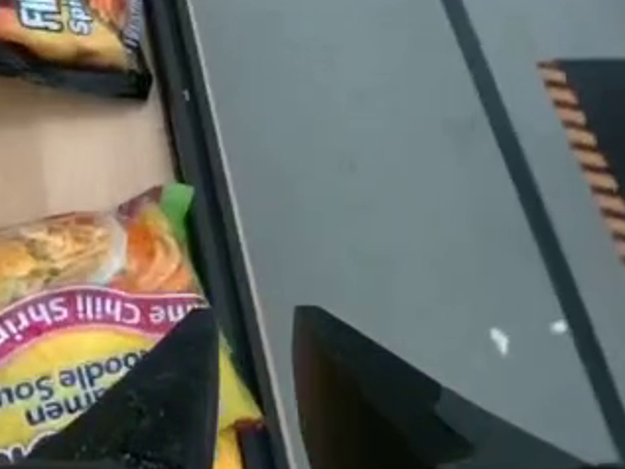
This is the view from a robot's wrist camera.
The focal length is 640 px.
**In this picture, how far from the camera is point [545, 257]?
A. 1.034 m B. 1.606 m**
B

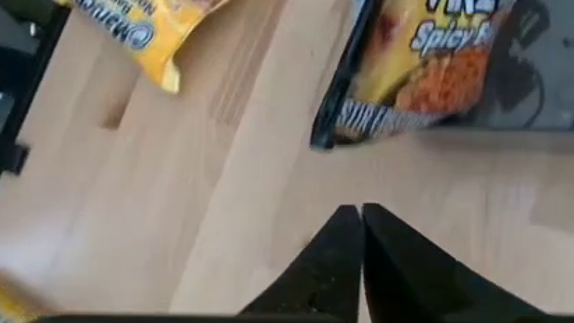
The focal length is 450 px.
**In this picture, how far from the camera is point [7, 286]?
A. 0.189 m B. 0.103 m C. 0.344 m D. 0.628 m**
C

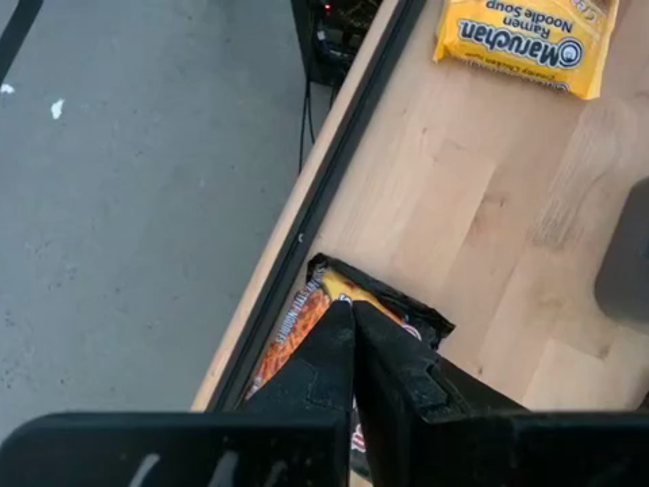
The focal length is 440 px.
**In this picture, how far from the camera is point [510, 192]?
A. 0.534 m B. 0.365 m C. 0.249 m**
B

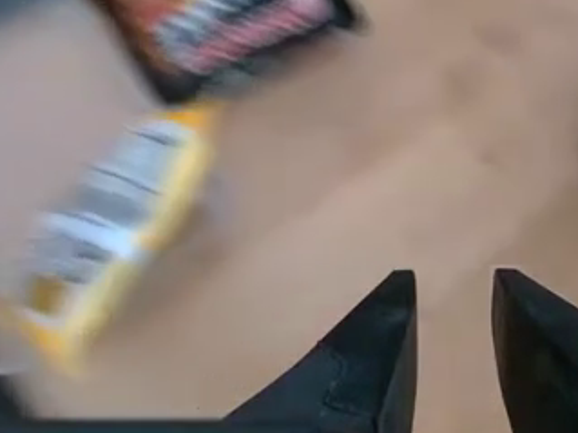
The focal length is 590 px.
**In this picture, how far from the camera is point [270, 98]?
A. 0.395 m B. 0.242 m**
A

